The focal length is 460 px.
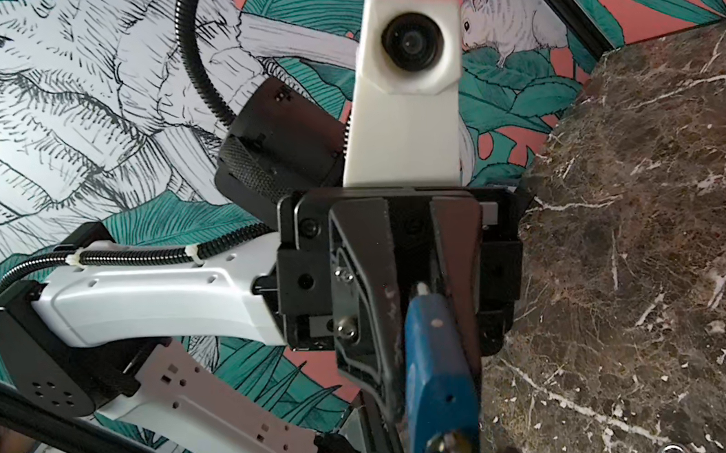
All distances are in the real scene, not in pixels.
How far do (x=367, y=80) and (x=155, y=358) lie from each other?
1.226 ft

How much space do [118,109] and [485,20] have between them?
59.9 cm

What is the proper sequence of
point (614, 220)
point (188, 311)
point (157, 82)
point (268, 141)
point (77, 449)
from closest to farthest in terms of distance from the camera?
point (268, 141) → point (188, 311) → point (614, 220) → point (157, 82) → point (77, 449)

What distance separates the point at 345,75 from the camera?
79.4 centimetres

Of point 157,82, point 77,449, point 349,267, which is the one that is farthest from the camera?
point 77,449

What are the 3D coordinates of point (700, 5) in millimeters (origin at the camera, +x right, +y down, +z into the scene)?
(491, -304, 575)

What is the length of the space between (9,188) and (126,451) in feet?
1.306

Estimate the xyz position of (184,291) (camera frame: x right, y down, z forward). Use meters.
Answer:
(-0.114, 0.041, 0.349)

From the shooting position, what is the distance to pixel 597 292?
47.7 cm

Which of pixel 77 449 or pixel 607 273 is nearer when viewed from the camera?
pixel 607 273

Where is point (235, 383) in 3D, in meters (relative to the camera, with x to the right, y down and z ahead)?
(-0.199, 0.247, 0.858)

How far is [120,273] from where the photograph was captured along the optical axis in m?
0.380

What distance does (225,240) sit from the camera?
0.368 m

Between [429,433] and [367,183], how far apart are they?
0.402 ft

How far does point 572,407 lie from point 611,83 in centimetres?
52.4

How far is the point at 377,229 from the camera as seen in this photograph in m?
0.163

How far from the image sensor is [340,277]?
171mm

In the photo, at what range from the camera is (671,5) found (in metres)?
0.622

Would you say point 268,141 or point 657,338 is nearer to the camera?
point 268,141

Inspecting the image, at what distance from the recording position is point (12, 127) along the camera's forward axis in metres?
0.749

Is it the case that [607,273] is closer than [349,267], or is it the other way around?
[349,267]

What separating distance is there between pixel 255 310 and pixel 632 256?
38.6cm

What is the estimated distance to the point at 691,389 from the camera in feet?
1.070
